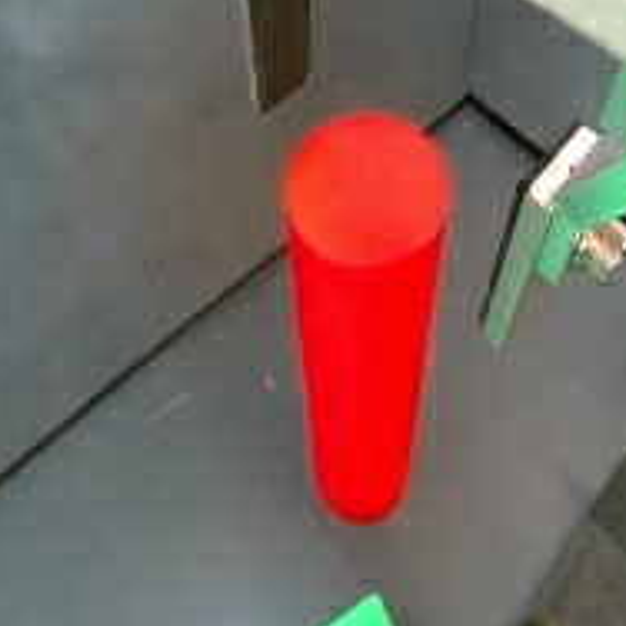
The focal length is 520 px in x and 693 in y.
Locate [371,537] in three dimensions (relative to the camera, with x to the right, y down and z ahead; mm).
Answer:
(29, 83, 257)

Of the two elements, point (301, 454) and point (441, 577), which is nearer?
point (441, 577)

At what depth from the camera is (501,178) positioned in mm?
363

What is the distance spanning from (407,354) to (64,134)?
21.1cm

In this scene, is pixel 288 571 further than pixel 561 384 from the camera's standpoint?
No

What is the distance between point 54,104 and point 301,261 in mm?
193

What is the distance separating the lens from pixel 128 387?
0.305 metres

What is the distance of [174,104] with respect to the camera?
303mm

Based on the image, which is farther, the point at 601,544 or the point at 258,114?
the point at 258,114

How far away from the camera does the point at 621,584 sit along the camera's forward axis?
231mm

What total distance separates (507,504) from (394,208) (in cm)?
16.3

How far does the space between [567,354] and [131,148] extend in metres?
0.264

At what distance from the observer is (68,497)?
0.910 ft

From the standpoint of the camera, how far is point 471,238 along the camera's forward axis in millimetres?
339

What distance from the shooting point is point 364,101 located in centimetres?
35.7

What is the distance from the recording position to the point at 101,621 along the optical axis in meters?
0.249

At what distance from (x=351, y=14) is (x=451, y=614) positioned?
0.275 m

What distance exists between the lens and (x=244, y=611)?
0.807 ft

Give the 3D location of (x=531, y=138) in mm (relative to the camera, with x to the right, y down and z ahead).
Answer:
(160, -96, 369)

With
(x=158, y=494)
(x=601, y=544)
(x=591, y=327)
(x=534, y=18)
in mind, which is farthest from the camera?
(x=534, y=18)

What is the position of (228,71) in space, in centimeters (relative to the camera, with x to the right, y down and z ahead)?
(-5.1, -10.9, 31.4)

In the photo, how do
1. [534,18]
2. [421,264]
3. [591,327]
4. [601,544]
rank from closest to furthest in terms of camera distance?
[421,264]
[601,544]
[591,327]
[534,18]

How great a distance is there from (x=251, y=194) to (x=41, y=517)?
0.174m
